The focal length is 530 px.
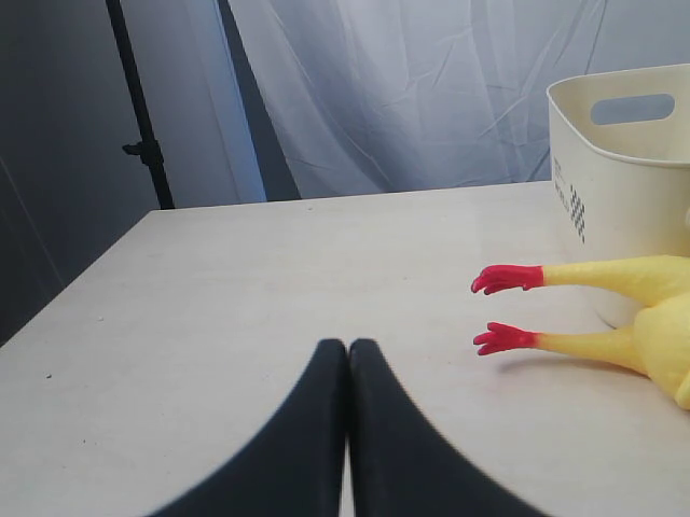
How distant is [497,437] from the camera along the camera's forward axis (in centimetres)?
33.7

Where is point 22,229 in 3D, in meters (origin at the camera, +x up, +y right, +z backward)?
(0.012, -0.825, -1.377)

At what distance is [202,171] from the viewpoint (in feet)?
3.884

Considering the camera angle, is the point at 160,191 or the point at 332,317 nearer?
the point at 332,317

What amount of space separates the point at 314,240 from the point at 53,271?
1.126m

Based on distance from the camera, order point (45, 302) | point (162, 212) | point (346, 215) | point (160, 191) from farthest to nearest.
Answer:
point (45, 302), point (160, 191), point (162, 212), point (346, 215)

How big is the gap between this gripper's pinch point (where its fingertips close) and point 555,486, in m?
0.243

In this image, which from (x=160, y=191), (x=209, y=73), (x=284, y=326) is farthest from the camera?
(x=209, y=73)

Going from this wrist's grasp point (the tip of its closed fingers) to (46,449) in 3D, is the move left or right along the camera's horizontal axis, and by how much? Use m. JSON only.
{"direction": "left", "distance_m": 0.214}

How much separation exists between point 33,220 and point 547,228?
128.5 centimetres

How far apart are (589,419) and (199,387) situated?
279 mm

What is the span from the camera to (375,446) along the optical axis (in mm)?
75

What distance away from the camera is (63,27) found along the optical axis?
3.563 feet

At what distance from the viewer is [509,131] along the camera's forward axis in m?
0.802

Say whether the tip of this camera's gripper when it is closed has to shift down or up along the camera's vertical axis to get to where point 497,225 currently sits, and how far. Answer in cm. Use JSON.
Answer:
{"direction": "up", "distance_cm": 4.2}

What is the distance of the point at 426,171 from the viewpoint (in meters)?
0.872

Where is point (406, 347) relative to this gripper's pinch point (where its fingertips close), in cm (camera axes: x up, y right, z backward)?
(-5.8, 4.9, -30.5)

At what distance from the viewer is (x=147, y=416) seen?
0.399 meters

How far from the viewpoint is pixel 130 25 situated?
102.7 cm

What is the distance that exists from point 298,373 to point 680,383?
0.254 metres

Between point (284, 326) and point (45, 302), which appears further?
point (45, 302)

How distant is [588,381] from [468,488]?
1.131 ft

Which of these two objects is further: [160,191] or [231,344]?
[160,191]

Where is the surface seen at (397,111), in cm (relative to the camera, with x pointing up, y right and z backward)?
(19.2, 8.4, -83.0)

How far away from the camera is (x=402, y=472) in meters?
0.069

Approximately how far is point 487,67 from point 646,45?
0.658ft

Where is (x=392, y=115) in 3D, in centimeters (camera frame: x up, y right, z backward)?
(18.7, 7.8, -83.8)
